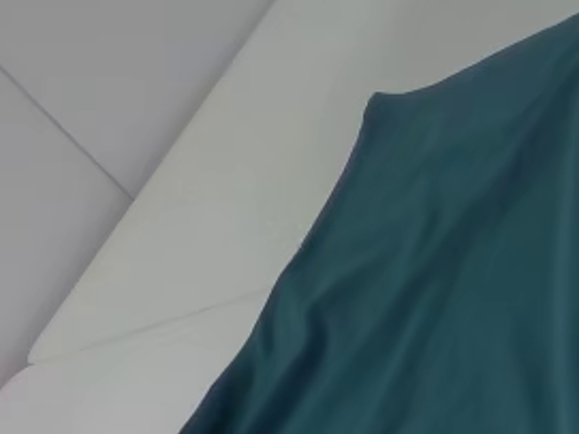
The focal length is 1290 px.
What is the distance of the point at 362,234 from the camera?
748 mm

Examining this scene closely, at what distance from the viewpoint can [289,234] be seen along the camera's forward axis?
0.846 m

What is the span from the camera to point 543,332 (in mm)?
545

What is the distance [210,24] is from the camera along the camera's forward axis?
1.287 m

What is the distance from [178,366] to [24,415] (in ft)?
0.680

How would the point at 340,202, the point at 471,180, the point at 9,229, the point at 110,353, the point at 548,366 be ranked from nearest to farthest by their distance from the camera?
the point at 548,366 → the point at 471,180 → the point at 340,202 → the point at 110,353 → the point at 9,229

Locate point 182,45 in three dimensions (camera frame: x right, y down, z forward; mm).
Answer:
(-104, -167, 1261)

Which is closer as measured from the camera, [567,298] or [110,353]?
[567,298]

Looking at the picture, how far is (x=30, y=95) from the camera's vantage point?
1.148 metres

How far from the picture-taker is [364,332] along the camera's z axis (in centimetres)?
65.8

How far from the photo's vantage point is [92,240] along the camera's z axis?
1.162 metres

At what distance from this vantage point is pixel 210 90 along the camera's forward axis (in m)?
1.273

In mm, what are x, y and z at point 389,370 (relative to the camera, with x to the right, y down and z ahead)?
(47, 72, 608)

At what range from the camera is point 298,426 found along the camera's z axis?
0.637 metres

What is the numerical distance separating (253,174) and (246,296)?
0.189 metres

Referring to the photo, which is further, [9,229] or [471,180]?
[9,229]

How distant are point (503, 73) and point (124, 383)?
0.324 meters

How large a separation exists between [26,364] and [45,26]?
307mm

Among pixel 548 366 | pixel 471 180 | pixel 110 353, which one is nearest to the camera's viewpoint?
pixel 548 366

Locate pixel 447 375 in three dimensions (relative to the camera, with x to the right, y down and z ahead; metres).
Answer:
(0.070, 0.070, 0.574)

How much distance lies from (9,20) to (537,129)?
611 mm

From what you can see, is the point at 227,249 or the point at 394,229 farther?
the point at 227,249

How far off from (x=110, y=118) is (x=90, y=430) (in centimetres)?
41.8
